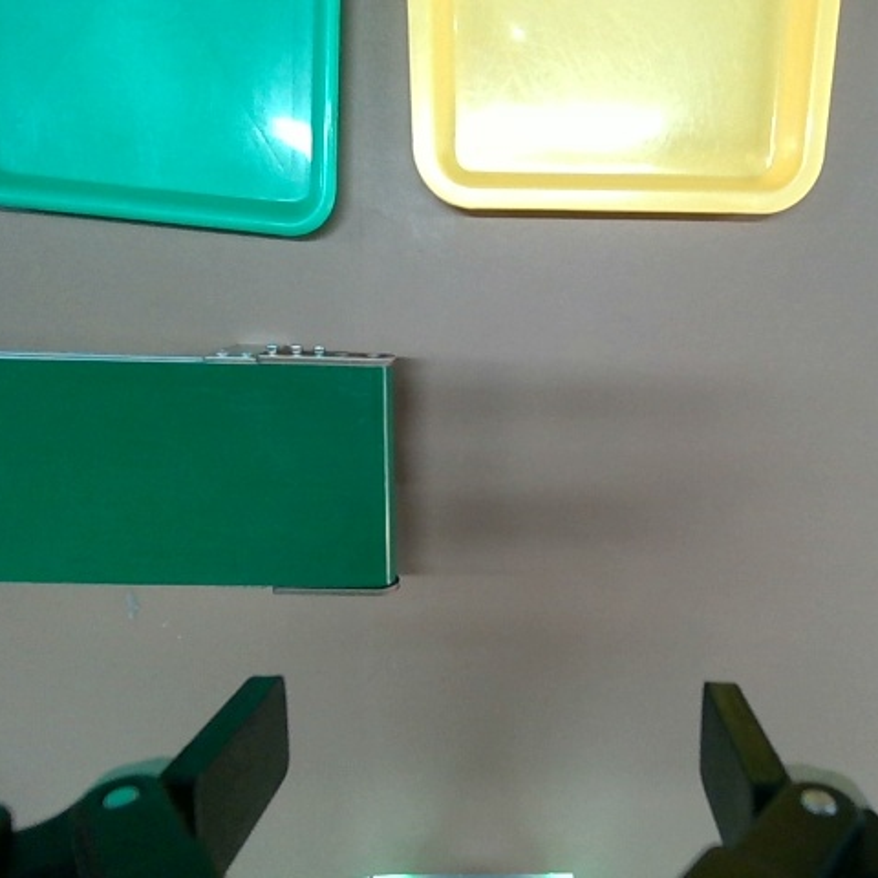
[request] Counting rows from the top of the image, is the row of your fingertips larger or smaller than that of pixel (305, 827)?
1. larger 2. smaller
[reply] 2. smaller
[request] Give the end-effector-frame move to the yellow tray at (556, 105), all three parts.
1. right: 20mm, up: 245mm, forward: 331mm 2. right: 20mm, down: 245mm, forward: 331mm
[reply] 1. right: 20mm, up: 245mm, forward: 331mm
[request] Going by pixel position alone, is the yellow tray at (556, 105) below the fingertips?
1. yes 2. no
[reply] 2. no
